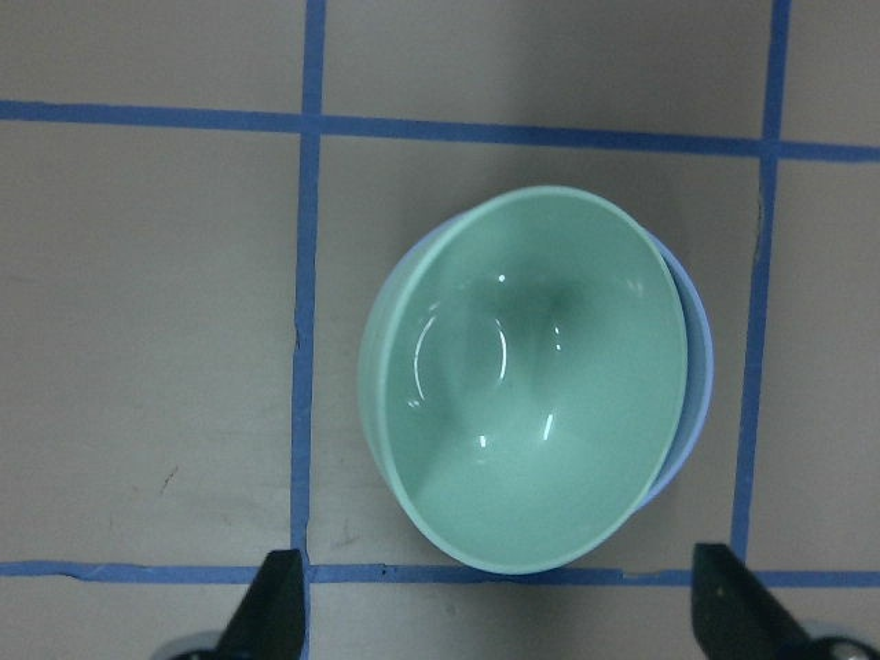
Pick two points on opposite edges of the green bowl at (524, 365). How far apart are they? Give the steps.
Real size ~ 14.8 cm
Edges: (449, 221), (607, 536)
Apparent size = sqrt((607 - 449)**2 + (536 - 221)**2) = 352 px
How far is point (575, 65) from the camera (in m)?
0.330
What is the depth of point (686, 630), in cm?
35.9
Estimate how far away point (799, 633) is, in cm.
11.1
